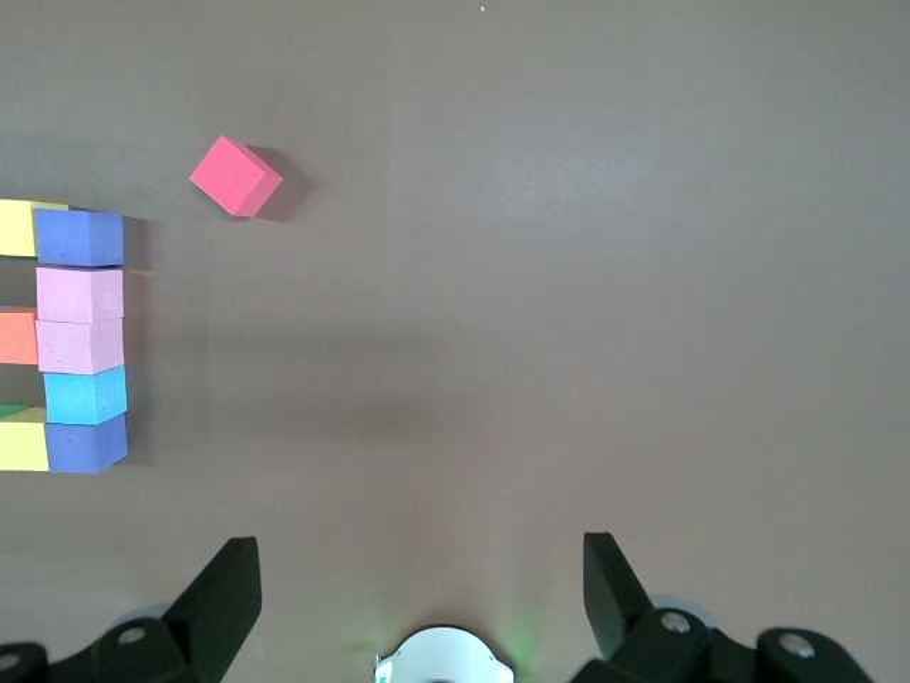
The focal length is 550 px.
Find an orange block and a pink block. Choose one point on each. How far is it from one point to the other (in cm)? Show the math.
Orange block: pixel (17, 320), depth ~ 61.9 cm
Pink block: pixel (229, 174), depth ~ 58.5 cm
Gap across the image ~ 30.0 cm
Depth gap = 61.9 - 58.5 = 3.4 cm
Distance = sqrt(gap across the image**2 + depth gap**2) = sqrt(30.0**2 + 3.4**2) = 30.2 cm
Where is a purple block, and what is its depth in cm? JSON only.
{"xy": [80, 448], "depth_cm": 64.6}
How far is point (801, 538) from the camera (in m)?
0.714
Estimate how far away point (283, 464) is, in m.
0.710
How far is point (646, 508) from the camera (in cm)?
71.2
